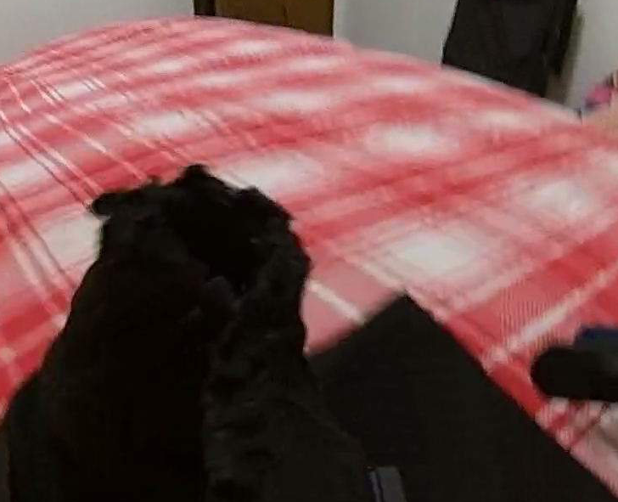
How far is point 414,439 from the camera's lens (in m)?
0.194

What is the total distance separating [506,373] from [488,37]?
2102 millimetres

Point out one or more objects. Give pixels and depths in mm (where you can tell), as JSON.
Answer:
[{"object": "pants", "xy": [185, 315]}, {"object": "dark hanging garment", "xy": [516, 9], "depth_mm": 1853}]

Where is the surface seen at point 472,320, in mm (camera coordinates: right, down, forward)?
(88, 36, 270)

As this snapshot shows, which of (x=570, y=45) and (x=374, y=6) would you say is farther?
(x=374, y=6)

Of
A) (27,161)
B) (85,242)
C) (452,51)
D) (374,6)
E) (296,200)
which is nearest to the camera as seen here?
(85,242)

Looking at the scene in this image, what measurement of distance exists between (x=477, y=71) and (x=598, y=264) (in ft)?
6.504

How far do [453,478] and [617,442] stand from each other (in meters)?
0.098

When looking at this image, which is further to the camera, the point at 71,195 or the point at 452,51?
the point at 452,51

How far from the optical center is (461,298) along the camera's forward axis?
28.5 centimetres

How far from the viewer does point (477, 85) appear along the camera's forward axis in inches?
28.23

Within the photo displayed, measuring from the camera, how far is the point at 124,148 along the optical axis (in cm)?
47.2

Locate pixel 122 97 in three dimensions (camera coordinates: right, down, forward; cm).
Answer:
(-24.0, -20.9, 63.2)

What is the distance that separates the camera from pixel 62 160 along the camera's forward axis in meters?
0.457

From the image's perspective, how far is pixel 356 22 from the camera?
9.143 ft

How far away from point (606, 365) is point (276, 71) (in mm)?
668

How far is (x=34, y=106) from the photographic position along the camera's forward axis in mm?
660

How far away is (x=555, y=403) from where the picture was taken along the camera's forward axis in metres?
0.223
